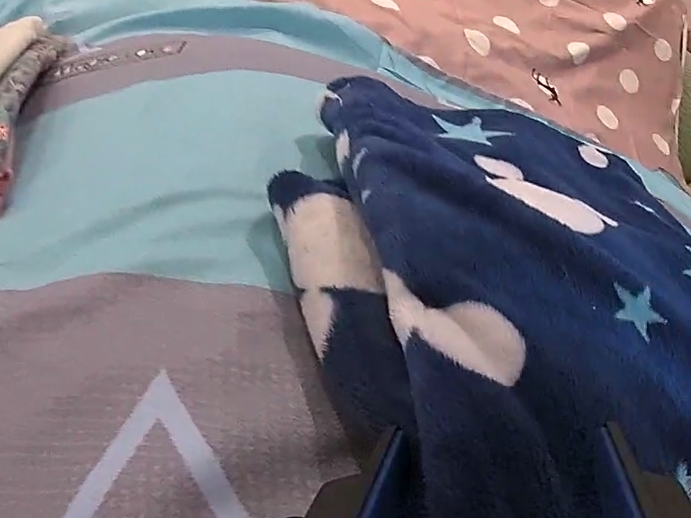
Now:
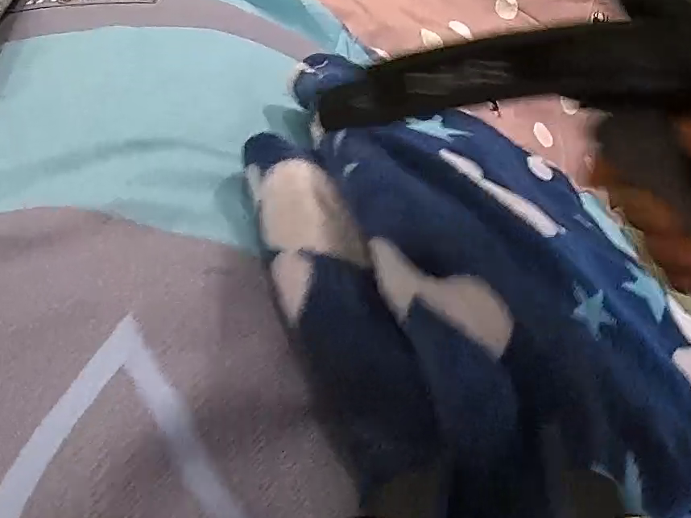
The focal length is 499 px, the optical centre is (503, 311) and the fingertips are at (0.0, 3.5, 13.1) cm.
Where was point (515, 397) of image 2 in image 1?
[527, 419]
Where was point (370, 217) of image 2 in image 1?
[382, 247]
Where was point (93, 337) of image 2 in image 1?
[130, 394]
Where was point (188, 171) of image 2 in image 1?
[219, 219]
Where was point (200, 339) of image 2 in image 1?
[231, 386]
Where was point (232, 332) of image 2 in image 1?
[262, 375]
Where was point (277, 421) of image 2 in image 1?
[309, 460]
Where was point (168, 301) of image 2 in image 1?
[200, 352]
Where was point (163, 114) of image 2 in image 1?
[193, 165]
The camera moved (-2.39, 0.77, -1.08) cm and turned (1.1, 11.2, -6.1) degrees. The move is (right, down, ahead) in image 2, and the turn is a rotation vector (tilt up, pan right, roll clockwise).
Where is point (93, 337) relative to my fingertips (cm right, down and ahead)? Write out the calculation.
Match in image 1: (130, 394)
Lens distortion: large, but it has little effect on this depth
Without the rotation = (130, 394) rotated by (-1.1, -11.2, 6.1) degrees = (-62, 367)
Disparity in x = -62 - 93 = -155 px
Pixels from centre = -62 - 503 = -565 px
Depth = (focal length · move right - pixels from centre · move ahead) / disparity = (499 · (-2.39) - (-565) · (-1.08)) / (-155) = (-1192.61 - 610.2) / (-155) = -1802.81 / (-155) = 11.6 cm
Right of the camera ≈ -12.8 cm
Down from the camera ≈ 0.8 cm
Offset = (right, down, depth) - fingertips = (-12.8, 0.8, 11.6) - (0.0, 3.5, 13.1) = (-12.8, -2.7, -1.5) cm
Between the fingers? no
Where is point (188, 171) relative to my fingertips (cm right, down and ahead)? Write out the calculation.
Match in image 1: (219, 219)
Lens distortion: too large to triangulate
Estimated depth ≈ 18.3 cm
Right of the camera ≈ -14.0 cm
Down from the camera ≈ -6.2 cm
Offset = (right, down, depth) - fingertips = (-14.0, -6.2, 18.3) - (0.0, 3.5, 13.1) = (-14.0, -9.7, 5.2) cm
Between the fingers? no
